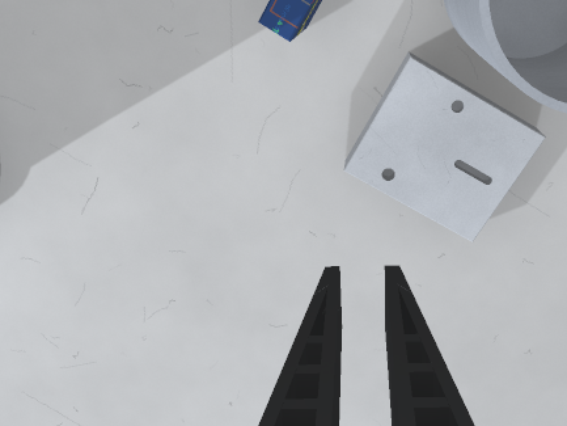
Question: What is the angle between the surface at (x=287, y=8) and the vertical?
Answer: 90°

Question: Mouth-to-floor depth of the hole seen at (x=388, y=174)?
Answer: 0.8cm

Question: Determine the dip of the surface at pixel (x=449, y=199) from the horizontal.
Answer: 0°

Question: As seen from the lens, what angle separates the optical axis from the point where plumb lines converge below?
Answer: 21°

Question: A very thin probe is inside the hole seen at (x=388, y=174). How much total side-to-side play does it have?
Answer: 0.7cm

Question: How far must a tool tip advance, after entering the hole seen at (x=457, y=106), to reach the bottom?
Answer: 0.5cm

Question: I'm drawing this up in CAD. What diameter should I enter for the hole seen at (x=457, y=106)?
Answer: 0.6cm

